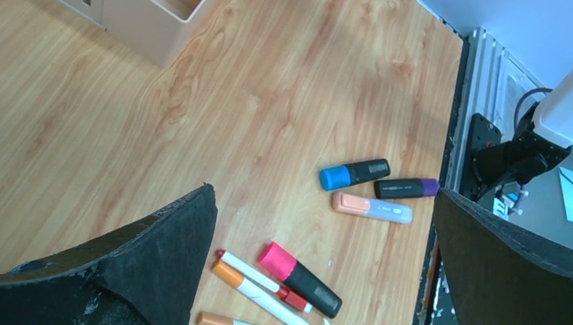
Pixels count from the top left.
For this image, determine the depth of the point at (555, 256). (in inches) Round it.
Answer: About 3in
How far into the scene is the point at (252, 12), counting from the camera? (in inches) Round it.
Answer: About 19in
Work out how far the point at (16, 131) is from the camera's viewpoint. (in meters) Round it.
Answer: About 0.34m
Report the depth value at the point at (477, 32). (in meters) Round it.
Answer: About 0.72m
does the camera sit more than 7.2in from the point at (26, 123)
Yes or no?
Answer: Yes
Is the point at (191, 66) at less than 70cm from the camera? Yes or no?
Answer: Yes
